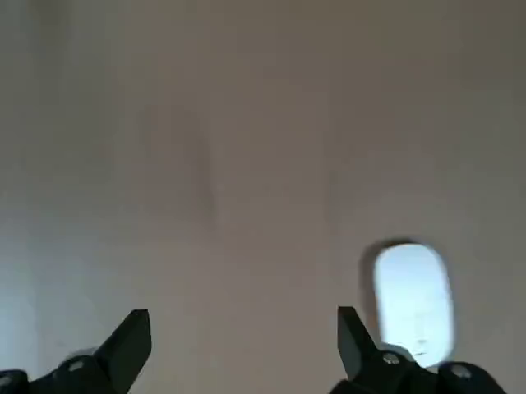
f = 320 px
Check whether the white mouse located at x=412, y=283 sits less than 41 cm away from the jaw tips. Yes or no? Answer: Yes.
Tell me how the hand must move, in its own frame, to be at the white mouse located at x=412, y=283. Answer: Right: 13.3 cm, down: 3.0 cm and forward: 10.8 cm.
